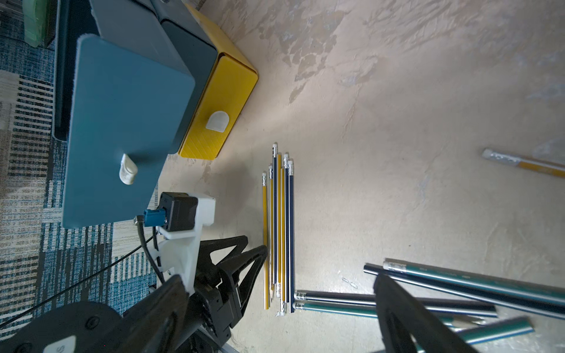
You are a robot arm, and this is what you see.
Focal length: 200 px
Question: Give me the longest visible dimension of the yellow drawer near [234, 78].
Answer: 0.179 meters

Question: Give your best guess for how wide the yellow drawer near [234, 78] is.
Answer: 0.067 meters

Question: Depth estimate for the yellow drawer near [234, 78], please.
Answer: 0.308 meters

